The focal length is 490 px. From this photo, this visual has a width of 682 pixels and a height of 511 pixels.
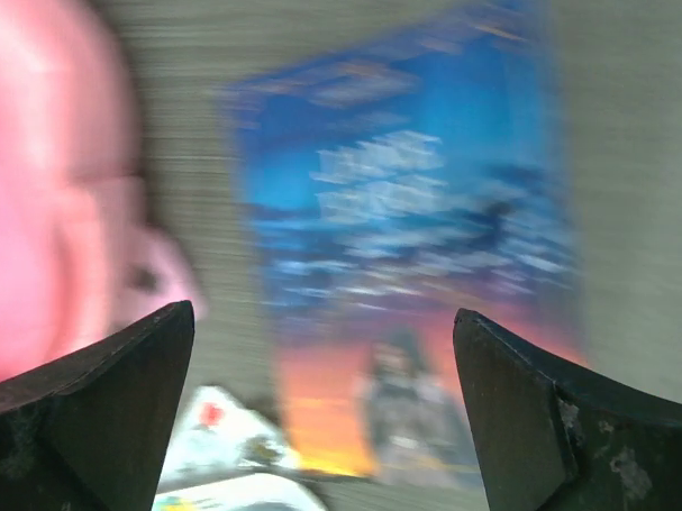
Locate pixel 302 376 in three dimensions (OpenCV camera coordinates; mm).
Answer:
(-20, 63, 251)

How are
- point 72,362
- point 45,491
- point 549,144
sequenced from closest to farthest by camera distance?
point 45,491 → point 72,362 → point 549,144

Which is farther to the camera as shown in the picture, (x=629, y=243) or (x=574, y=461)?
(x=629, y=243)

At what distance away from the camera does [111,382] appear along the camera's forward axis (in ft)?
0.307

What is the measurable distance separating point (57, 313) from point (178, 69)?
153 millimetres

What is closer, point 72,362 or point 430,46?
point 72,362

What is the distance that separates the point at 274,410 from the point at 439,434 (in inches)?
4.08

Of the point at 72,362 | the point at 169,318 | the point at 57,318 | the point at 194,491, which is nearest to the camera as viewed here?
the point at 72,362

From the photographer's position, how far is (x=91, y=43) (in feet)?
0.796

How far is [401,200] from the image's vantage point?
0.711 feet

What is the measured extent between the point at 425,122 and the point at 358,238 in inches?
2.33

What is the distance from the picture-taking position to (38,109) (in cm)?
22.2

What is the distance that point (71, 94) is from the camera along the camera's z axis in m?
0.233

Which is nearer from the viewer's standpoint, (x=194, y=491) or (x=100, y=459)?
(x=100, y=459)

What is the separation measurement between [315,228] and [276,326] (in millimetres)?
56

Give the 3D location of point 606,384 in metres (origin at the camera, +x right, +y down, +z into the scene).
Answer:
(0.048, 0.023, 0.088)

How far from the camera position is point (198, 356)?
0.298 meters

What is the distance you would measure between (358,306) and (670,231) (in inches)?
5.55

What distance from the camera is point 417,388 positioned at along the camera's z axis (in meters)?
0.230

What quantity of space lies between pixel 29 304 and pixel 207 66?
6.81 inches

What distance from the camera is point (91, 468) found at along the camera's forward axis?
0.086 m

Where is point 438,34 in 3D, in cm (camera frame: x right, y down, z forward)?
(4.0, -9.0, 20.0)

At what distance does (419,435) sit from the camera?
0.765 feet
